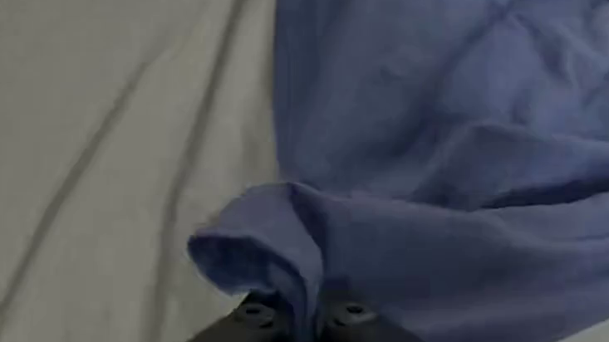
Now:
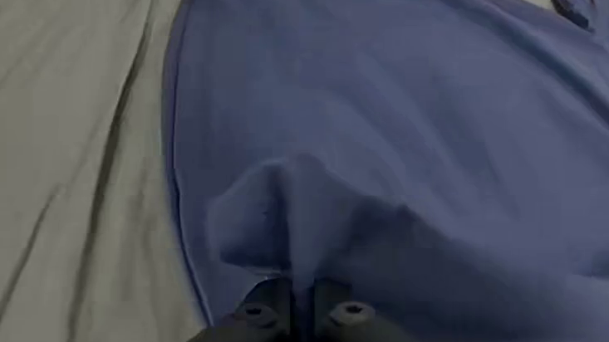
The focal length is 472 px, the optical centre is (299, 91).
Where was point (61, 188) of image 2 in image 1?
[174, 34]
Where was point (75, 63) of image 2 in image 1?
out of view
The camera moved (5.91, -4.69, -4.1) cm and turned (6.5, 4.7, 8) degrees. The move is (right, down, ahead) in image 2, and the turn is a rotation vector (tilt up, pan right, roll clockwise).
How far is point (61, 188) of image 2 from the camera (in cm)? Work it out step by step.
Match in image 1: (174, 34)
Lens distortion: too large to triangulate
Depth ~ 23.7 cm
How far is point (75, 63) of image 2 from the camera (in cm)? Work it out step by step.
Match in image 1: out of view, so can't triangulate
Depth ~ 28.7 cm
